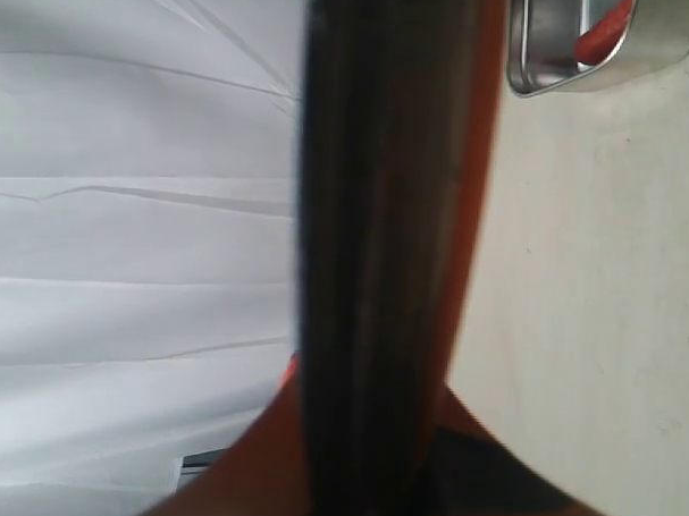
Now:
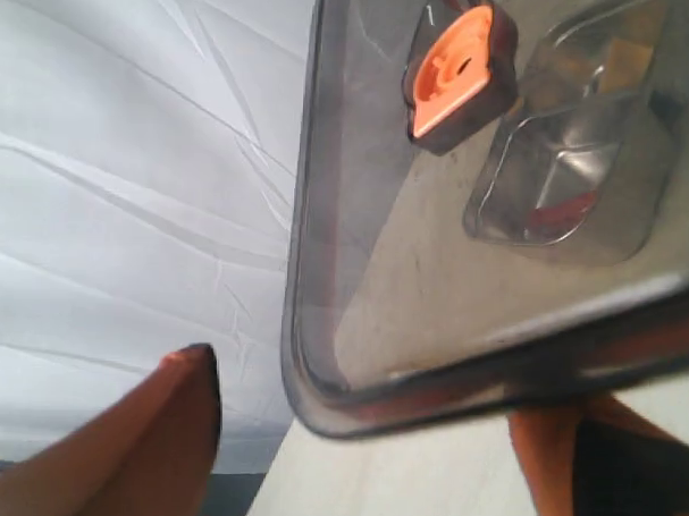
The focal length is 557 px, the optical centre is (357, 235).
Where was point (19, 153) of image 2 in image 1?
[92, 190]
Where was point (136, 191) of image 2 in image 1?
[202, 183]
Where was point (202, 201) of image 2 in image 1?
[262, 168]
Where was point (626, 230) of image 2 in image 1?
[682, 13]
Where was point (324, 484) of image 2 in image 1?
[471, 379]
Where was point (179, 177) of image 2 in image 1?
[233, 155]
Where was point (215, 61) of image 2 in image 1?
[218, 32]
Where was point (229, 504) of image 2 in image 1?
hidden
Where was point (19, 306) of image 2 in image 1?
[151, 319]
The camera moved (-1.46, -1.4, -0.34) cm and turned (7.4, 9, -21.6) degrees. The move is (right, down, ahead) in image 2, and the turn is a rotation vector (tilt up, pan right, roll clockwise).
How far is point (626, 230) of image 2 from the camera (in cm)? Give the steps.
In image 1: (682, 13)
Lens distortion: small
Without the rotation = (682, 13) rotated by (-7.4, -9, 21.6) degrees = (607, 209)
Shift in y = 209 - 230 = -21 px
Pixels from centre = 209 - 235 = -26 px
Depth = (focal length · move down - pixels from centre · move ahead) / shift = (557 · (-1.4) - (-26) · (-0.34)) / (-21) = (-779.8 - 8.84) / (-21) = -788.64 / (-21) = 37.6 cm
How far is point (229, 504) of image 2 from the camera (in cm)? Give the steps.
In image 1: hidden, so can't triangulate
Depth ≈ 80.4 cm
